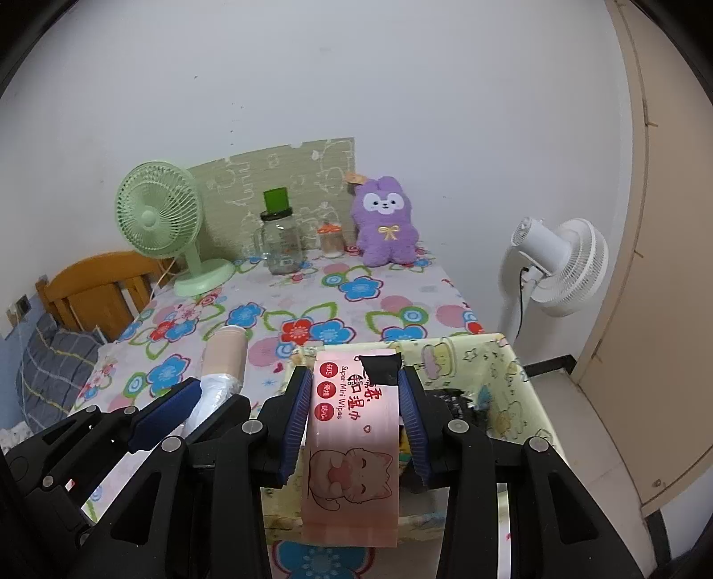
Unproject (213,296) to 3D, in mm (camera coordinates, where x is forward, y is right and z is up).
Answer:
(538, -303, 18)

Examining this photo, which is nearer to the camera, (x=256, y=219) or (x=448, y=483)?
(x=448, y=483)

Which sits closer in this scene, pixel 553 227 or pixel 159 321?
pixel 159 321

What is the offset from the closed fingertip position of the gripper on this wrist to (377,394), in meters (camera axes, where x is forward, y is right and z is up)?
(-0.015, 0.009, -0.002)

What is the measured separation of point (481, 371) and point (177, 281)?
674 millimetres

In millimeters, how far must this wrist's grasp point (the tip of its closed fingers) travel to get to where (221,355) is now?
74

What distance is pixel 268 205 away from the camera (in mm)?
521

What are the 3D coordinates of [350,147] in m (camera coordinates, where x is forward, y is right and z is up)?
(0.579, -0.008, 0.377)

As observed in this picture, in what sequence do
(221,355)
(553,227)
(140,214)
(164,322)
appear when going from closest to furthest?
1. (221,355)
2. (140,214)
3. (164,322)
4. (553,227)

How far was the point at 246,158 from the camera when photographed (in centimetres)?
57.2

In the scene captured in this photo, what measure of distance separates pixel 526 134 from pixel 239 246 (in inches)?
34.21

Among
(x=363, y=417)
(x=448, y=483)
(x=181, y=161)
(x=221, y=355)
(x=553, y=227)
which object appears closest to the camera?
(x=448, y=483)

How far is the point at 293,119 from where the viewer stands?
530 millimetres

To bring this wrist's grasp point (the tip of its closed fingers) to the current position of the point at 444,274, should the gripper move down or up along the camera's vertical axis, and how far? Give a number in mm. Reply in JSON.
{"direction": "up", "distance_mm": 99}

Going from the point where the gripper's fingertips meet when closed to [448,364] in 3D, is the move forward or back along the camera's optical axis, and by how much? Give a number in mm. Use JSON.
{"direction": "forward", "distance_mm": 107}

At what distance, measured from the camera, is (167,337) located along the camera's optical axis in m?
0.43

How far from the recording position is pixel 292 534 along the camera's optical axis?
0.10 meters

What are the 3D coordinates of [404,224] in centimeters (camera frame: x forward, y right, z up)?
(57.2, 11.0, 17.6)

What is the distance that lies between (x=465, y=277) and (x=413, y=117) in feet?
1.58

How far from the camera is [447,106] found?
521 millimetres

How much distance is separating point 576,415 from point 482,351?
120.4cm

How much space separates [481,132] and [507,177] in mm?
145

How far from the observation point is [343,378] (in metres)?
0.12

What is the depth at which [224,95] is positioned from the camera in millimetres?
470

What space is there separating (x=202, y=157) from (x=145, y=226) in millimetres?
264

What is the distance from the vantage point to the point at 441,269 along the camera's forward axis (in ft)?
1.81
